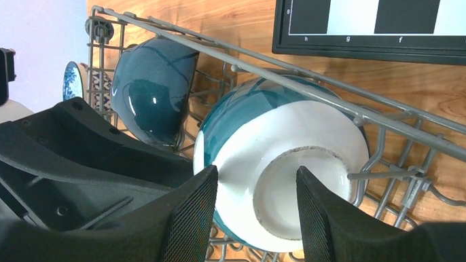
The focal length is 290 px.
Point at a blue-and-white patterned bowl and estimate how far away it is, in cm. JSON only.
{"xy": [272, 132], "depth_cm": 14.8}
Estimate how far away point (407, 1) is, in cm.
17.1
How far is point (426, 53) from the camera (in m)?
0.17
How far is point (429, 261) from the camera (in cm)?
3.4
